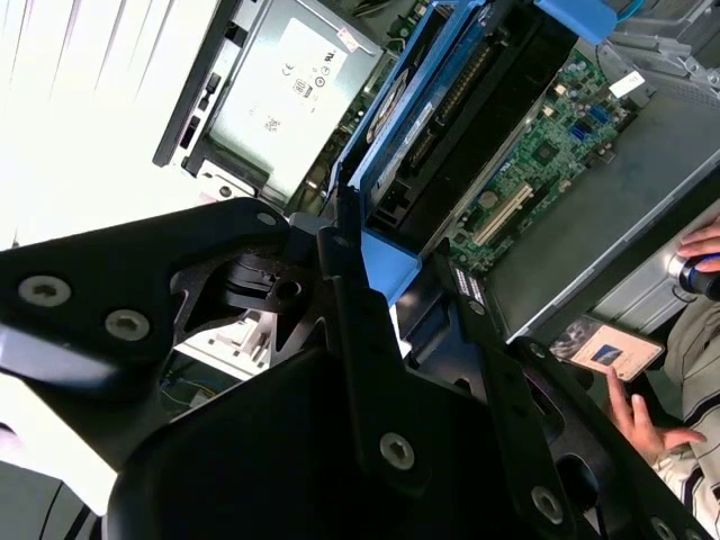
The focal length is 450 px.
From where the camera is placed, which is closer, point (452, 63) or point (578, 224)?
point (452, 63)

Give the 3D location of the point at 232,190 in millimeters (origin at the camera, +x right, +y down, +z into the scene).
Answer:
(-95, -58, 335)

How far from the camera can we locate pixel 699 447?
729mm

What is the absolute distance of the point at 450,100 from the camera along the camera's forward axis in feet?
0.444

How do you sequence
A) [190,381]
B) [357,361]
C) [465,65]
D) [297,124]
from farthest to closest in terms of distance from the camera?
1. [190,381]
2. [297,124]
3. [465,65]
4. [357,361]

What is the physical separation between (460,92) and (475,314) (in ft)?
0.219

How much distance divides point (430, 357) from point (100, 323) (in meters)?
0.083

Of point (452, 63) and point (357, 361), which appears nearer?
point (357, 361)

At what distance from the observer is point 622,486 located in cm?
8.7

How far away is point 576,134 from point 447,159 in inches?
14.92

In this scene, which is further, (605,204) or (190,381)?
(190,381)

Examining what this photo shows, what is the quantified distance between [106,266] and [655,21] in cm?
41.1

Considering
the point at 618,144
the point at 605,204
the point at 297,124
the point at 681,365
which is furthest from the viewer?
the point at 681,365

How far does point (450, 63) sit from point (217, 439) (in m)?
0.122

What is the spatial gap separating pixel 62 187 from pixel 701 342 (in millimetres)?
1011

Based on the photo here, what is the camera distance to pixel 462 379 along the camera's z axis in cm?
10.3

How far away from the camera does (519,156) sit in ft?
1.535

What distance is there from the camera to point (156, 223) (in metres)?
0.089

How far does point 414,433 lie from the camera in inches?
2.74

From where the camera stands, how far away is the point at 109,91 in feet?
1.527

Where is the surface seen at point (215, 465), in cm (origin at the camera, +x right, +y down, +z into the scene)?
(-1.9, 2.6, 5.8)

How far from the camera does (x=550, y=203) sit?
0.494 m

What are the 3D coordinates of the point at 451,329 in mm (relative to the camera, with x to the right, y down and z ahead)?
(25, 16, 119)
